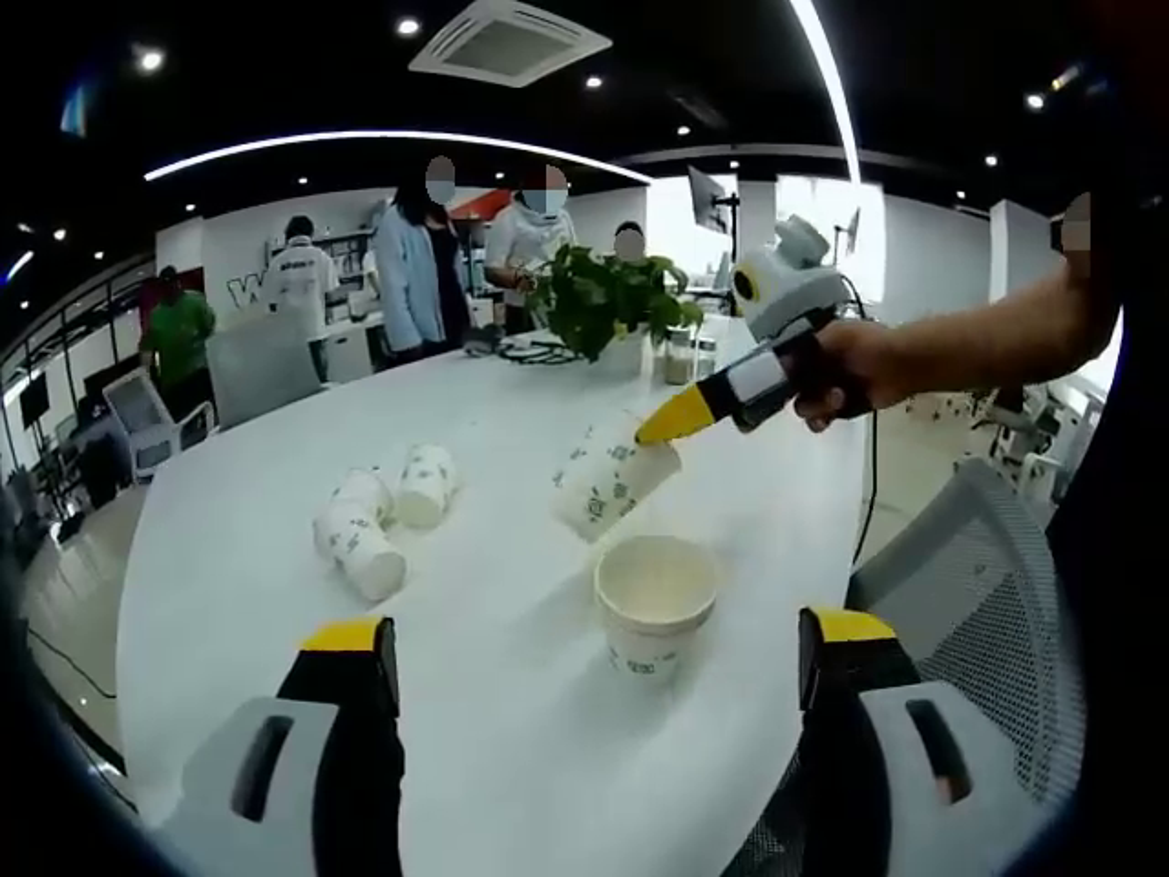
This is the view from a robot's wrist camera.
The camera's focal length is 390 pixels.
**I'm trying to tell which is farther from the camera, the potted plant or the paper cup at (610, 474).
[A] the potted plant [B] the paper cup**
[A]

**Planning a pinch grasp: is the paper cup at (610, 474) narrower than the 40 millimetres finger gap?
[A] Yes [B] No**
[B]

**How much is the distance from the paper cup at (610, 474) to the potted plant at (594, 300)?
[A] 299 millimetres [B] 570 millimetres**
[B]

